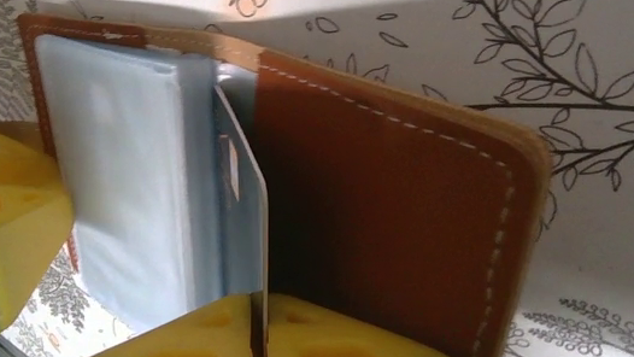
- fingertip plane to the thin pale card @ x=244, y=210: 0.015 meters
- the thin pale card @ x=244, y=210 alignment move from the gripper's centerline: left 0.003 meters; up 0.014 meters
